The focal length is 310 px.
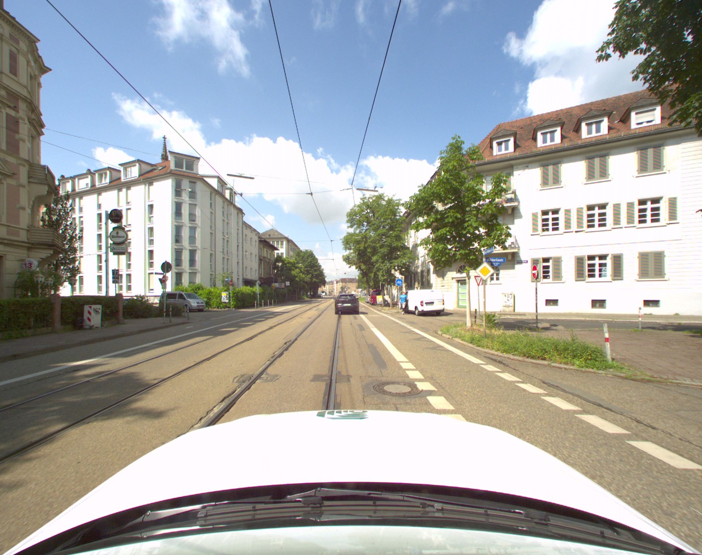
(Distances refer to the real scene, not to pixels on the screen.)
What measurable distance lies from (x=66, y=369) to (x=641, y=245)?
92.8ft

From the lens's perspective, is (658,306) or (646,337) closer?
(646,337)

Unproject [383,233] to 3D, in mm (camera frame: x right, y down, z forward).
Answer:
(3065, -4230, 31360)

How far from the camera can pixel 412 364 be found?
21.6 ft

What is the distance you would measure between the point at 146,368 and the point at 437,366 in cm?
605

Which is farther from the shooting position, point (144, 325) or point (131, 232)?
point (131, 232)

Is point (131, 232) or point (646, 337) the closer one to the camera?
point (646, 337)

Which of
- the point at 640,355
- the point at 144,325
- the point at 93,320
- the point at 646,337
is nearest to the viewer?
the point at 640,355

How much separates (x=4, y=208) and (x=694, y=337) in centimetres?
2901

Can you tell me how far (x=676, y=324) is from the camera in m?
14.6

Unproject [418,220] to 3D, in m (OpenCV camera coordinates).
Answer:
(2.79, -2.35, 13.40)

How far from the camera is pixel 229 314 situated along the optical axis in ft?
84.1

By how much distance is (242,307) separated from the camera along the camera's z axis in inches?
1352

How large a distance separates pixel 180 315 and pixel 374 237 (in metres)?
18.0

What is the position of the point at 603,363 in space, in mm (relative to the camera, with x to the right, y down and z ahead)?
(5208, 1775, 6647)

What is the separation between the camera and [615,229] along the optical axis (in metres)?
21.1

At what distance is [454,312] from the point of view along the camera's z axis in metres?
23.8

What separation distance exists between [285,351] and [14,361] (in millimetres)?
6997

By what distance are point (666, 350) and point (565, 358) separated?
10.3 feet

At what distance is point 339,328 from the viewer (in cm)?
1339

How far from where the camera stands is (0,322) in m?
9.81

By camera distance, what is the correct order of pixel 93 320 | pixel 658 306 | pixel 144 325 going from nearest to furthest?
pixel 93 320 < pixel 144 325 < pixel 658 306

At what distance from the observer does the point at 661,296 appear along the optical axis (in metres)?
20.0
